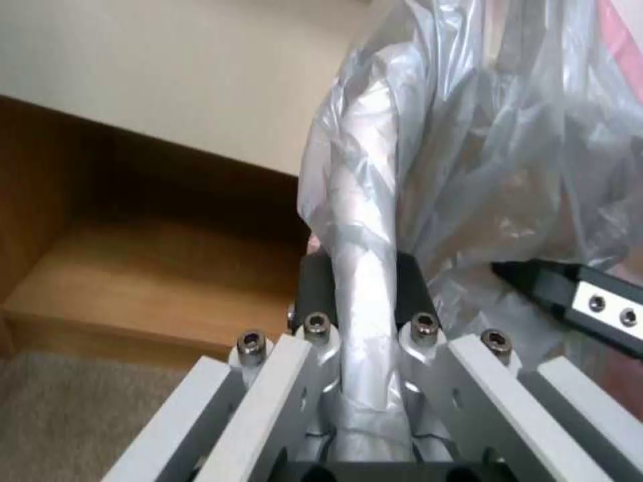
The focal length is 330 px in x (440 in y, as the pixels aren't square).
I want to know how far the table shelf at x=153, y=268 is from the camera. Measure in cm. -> I'd say 48.5 cm.
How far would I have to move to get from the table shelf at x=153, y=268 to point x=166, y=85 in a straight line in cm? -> I get 27.0 cm.
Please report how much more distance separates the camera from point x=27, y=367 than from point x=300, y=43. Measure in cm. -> by 13.9 cm
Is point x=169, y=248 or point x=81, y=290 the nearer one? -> Point x=81, y=290 is closest.
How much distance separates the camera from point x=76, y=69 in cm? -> Its depth is about 26.9 cm.
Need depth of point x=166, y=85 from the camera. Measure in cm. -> Looks like 28.0 cm.
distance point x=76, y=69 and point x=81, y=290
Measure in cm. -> Close to 25.1 cm.
